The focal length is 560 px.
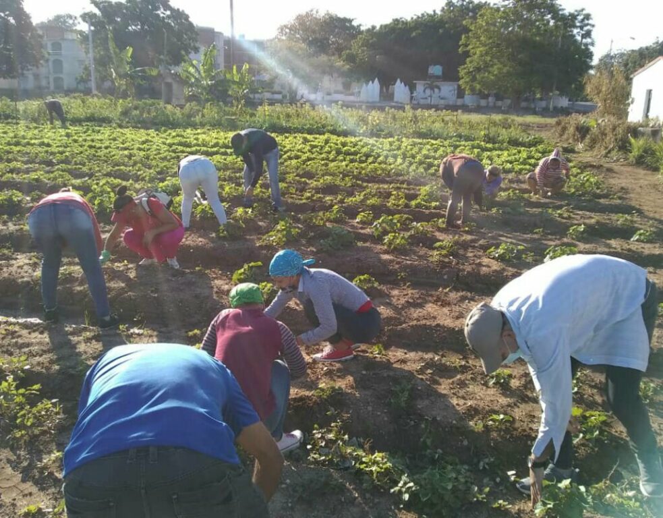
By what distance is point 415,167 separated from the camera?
1299cm

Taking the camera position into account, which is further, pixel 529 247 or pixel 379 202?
pixel 379 202

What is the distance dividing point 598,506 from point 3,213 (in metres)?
9.06

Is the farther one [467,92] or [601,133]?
[467,92]

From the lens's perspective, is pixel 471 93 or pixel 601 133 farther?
pixel 471 93

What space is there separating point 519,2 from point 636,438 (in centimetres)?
4183

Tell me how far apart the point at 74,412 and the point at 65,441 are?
0.36 metres

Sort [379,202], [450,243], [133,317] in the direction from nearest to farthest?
[133,317] < [450,243] < [379,202]

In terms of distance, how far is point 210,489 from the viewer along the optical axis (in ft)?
6.10

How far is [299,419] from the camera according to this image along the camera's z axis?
4051 millimetres

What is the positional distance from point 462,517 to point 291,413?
141 centimetres

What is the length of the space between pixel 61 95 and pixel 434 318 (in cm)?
4025

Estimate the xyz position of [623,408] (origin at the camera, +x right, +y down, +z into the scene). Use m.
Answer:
(1.56, 0.80, 2.97)

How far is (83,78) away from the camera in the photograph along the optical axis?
53.0m

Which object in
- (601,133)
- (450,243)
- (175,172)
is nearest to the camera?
(450,243)

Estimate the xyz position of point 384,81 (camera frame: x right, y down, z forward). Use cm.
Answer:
(510, -1723, 5391)

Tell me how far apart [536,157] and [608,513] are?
13.3m

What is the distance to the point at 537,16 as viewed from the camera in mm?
38656

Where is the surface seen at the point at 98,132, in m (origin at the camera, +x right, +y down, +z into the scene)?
(-7.92, -4.29, 18.86)

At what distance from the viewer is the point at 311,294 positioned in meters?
3.96

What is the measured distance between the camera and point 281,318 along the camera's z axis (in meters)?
5.62

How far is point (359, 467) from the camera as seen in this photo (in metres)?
3.47

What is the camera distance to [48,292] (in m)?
5.25
